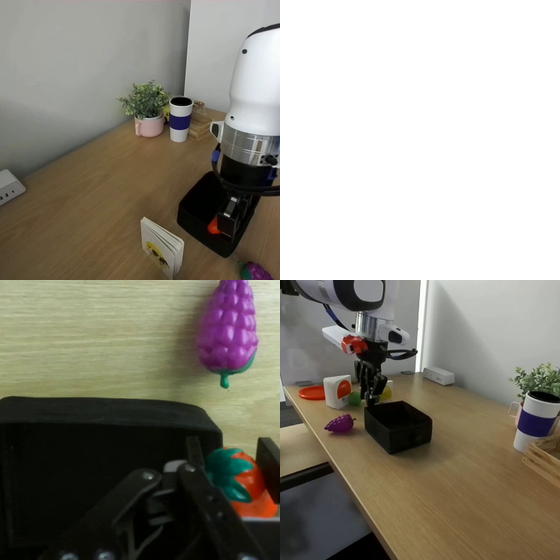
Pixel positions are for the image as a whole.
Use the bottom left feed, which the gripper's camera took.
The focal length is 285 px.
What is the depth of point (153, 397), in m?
0.246
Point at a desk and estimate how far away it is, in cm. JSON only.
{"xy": [66, 358], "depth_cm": 22.7}
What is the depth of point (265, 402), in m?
0.259
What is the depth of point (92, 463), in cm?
24.6
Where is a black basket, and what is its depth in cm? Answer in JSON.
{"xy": [105, 410], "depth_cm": 20.3}
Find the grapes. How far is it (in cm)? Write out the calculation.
Location: (228, 334)
Edges: (197, 337), (256, 331)
Apparent size = √((256 − 197)² + (337 − 331)²) = 59 px
Real size ≈ 4.2 cm
Distance from the camera = focal length × real size / apparent size = 285 × 4.2 / 59 = 20.3 cm
